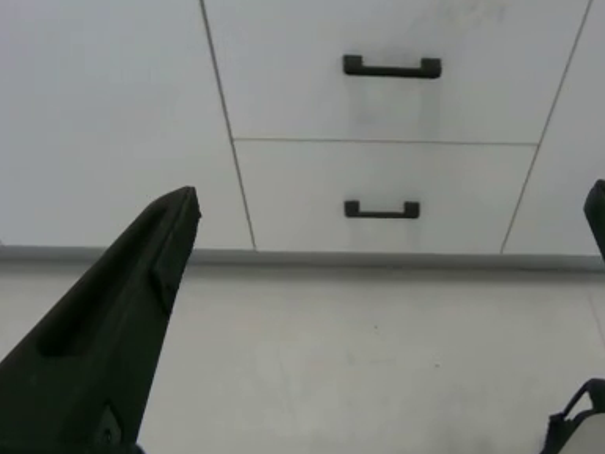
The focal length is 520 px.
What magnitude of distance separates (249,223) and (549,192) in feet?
1.268

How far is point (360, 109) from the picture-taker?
547 mm

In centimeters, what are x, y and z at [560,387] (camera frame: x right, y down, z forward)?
(36.1, 22.5, 68.6)

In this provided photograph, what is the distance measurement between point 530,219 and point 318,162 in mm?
292

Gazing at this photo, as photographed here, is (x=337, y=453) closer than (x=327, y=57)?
No

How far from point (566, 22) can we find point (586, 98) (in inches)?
3.77

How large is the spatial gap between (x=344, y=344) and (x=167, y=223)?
25.74 inches

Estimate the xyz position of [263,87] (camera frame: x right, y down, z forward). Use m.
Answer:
(-0.038, -0.142, 0.540)

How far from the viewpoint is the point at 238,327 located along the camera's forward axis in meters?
0.760

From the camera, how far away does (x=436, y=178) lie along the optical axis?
2.008ft

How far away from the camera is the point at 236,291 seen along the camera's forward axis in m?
0.798

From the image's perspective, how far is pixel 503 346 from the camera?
72.6cm

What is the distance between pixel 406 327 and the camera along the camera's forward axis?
74.9 cm

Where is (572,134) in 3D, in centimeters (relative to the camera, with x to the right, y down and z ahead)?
(30.1, -10.3, 54.8)

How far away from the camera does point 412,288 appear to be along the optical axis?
789mm

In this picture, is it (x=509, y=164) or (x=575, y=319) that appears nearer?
(x=509, y=164)

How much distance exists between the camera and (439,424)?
661mm

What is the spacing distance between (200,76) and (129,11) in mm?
83

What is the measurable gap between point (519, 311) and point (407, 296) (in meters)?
0.173

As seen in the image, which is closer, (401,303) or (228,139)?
(228,139)

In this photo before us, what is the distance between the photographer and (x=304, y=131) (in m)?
0.576
